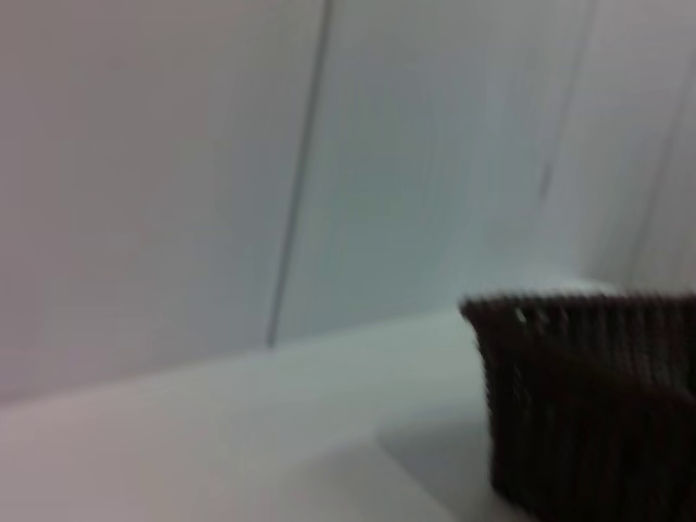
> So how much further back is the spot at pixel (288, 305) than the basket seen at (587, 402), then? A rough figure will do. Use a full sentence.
The depth of the spot at pixel (288, 305) minus the depth of the basket seen at (587, 402) comes out to 18cm.
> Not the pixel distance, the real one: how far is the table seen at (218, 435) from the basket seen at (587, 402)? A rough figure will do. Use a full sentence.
The distance of the table seen at (218, 435) from the basket seen at (587, 402) is about 21cm.
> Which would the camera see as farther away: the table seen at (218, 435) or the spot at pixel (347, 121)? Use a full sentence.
Between the spot at pixel (347, 121) and the table seen at (218, 435), the one that lies farther from the camera is the spot at pixel (347, 121).
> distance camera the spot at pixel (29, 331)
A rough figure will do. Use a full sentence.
The scene depth at the spot at pixel (29, 331) is 39cm.
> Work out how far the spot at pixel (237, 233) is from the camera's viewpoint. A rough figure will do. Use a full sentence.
The estimated depth of the spot at pixel (237, 233) from the camera is 46cm.
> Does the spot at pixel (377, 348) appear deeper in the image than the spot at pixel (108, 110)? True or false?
True.
